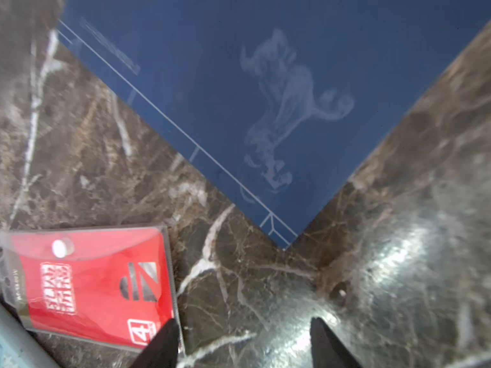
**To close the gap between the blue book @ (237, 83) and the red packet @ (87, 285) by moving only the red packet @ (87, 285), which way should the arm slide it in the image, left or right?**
right

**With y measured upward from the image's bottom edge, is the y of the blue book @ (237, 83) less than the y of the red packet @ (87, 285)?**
no

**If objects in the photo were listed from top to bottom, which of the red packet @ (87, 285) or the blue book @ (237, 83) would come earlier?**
the blue book

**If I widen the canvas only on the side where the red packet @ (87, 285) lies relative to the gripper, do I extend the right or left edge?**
left

